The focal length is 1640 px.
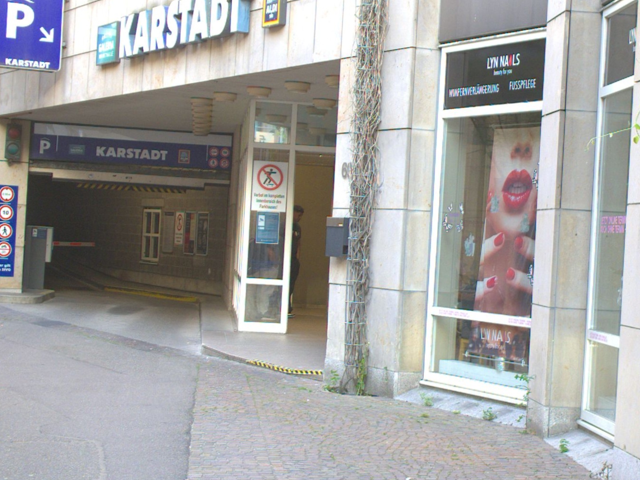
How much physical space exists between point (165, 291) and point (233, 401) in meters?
20.2

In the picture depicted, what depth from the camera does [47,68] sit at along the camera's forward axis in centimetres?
2480

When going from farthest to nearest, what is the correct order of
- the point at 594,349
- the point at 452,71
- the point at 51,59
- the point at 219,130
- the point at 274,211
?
1. the point at 219,130
2. the point at 51,59
3. the point at 274,211
4. the point at 452,71
5. the point at 594,349

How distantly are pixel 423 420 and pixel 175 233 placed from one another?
2227 centimetres

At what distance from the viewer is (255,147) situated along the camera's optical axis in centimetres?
2606

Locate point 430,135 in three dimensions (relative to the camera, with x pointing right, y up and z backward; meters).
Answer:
(1.02, 0.96, -15.19)

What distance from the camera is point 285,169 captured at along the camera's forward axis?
22.0m

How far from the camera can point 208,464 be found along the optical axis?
1066 centimetres

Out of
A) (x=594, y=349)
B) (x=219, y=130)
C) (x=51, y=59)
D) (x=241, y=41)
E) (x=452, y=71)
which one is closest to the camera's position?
(x=594, y=349)

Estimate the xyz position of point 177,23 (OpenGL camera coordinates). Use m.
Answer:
(-1.79, 2.69, -20.71)

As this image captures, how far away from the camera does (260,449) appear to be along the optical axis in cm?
1152

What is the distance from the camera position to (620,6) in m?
12.2

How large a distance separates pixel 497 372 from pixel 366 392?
1.66 meters

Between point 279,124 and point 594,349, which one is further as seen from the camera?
point 279,124

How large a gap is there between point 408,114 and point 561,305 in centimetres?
352

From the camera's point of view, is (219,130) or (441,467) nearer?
(441,467)

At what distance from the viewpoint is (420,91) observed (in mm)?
15163

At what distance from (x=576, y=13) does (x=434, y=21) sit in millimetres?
2954

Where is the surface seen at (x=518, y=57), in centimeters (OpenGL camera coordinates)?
(171, 156, -1413)

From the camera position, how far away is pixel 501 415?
1386 cm

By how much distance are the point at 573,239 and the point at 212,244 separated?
21.6 m

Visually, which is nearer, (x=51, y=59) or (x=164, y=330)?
(x=164, y=330)

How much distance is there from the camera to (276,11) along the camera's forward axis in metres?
18.2
